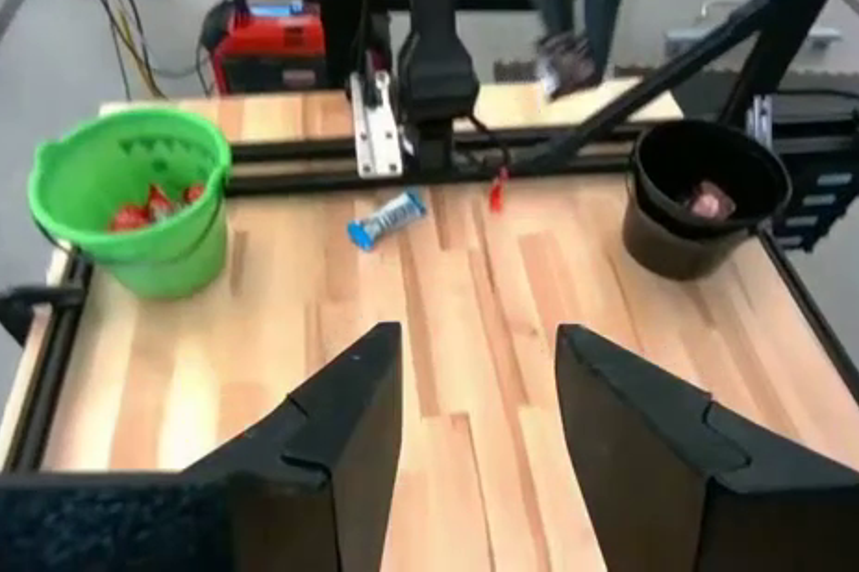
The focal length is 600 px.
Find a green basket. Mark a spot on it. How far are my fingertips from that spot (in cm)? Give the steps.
Where the fingertips would meet: at (483, 349), depth: about 11.0 cm
Green basket: at (156, 145), depth: about 59.3 cm
Ahead = object depth - fingertip depth = 59.3 - 11.0 = 48.3 cm
Right of the fingertips: about -27.9 cm
Down from the fingertips: about -11.8 cm
Straight-line distance = sqrt(ahead^2 + right^2 + down^2) = sqrt(48.3^2 + (-27.9)^2 + (-11.8)^2) = 57.0 cm
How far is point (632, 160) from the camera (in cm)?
58.8
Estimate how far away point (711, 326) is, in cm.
59.9
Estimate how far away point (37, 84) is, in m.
2.107
